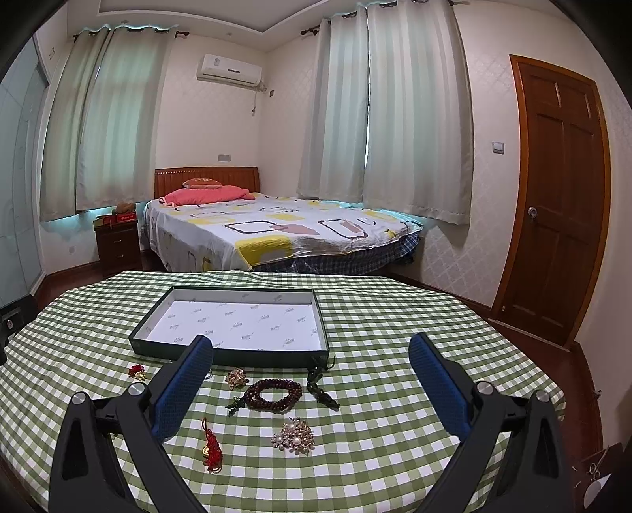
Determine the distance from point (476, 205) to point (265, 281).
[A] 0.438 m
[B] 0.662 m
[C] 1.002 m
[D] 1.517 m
D
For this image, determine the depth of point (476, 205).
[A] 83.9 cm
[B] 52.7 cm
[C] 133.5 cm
C
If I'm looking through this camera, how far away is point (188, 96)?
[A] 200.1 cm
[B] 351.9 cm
A
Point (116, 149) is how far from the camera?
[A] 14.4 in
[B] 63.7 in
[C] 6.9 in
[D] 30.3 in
B
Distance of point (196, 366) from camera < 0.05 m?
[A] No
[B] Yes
A
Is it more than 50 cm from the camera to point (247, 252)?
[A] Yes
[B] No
A
